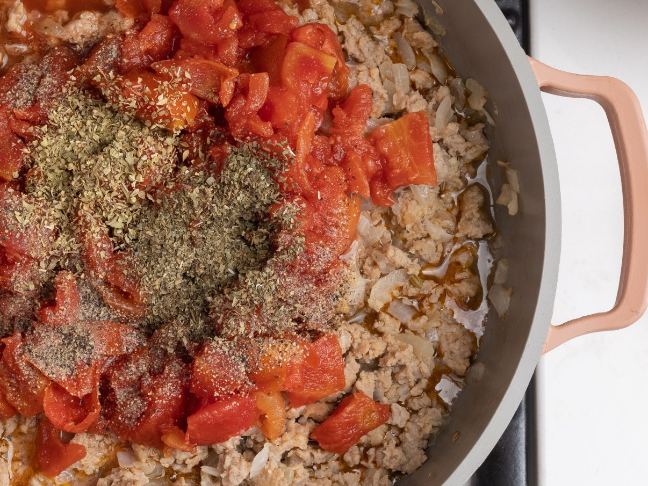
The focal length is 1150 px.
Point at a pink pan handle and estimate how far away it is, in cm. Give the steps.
Position in the image: (628, 187)
Edge pixels: (606, 77), (626, 325)
Apparent span = √((626 - 606)² + (325 - 77)²) = 249 px
Actual span ≈ 8.8 cm
Depth = focal length · actual span / apparent span = 1150 · 8.8 / 249 = 40.6 cm
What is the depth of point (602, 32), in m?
0.477
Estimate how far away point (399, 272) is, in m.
0.459
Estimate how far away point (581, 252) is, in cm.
47.6
